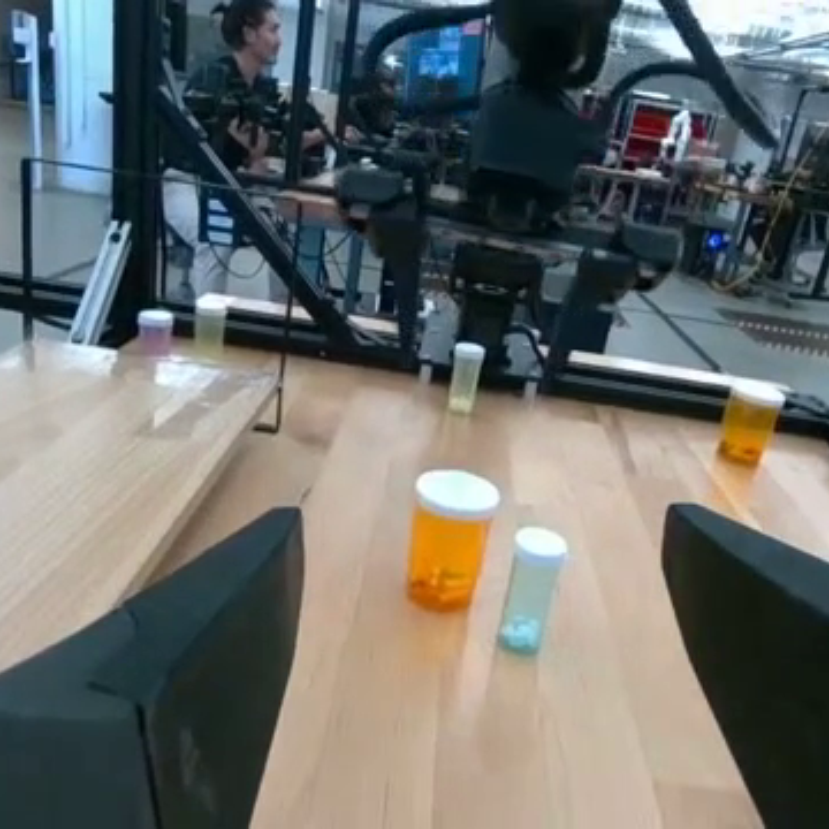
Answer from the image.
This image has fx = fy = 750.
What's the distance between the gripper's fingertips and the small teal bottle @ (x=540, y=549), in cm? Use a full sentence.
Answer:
The distance from the fingertips to the small teal bottle @ (x=540, y=549) is 26.6 centimetres.
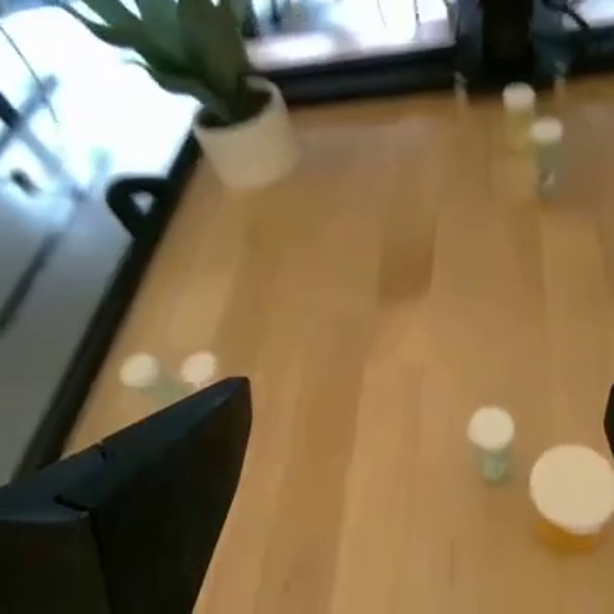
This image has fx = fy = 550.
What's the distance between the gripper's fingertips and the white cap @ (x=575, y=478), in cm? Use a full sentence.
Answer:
The distance from the fingertips to the white cap @ (x=575, y=478) is 21.8 centimetres.
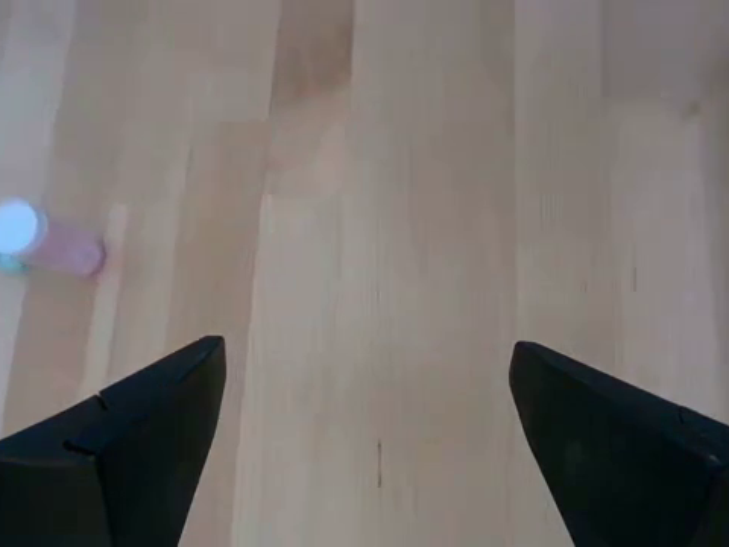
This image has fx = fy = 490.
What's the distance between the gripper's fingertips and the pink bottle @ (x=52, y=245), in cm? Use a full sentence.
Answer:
The distance from the fingertips to the pink bottle @ (x=52, y=245) is 20.4 centimetres.
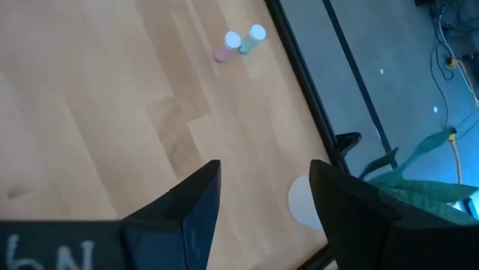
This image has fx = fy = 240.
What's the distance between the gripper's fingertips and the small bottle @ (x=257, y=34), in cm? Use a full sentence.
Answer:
The distance from the fingertips to the small bottle @ (x=257, y=34) is 33.2 centimetres.
